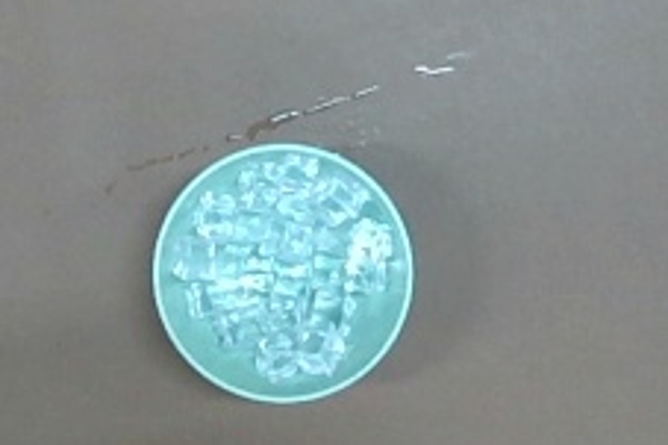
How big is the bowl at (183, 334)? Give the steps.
Physical size: about 13.7 cm
Edges: (151, 274), (413, 274)
Size in the image = 413 - 151 = 262 px
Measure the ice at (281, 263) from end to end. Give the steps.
Physical size: about 11.3 cm
Edges: (229, 351), (336, 171)
Size in the image = sqrt((336 - 229)^2 + (351 - 171)^2) = 209 px
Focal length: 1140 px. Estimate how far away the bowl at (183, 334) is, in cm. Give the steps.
Depth = focal length * physical size / size in the image = 1140 * 13.7 / 262 = 59.6 cm
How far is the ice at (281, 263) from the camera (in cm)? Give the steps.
Depth = focal length * physical size / size in the image = 1140 * 11.3 / 209 = 61.6 cm
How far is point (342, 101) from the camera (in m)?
0.640
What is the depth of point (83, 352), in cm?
64.2
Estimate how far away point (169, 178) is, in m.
0.639
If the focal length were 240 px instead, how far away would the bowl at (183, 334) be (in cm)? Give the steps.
Depth = focal length * physical size / size in the image = 240 * 13.7 / 262 = 12.5 cm
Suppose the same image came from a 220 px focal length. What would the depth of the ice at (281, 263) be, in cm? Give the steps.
Depth = focal length * physical size / size in the image = 220 * 11.3 / 209 = 11.9 cm
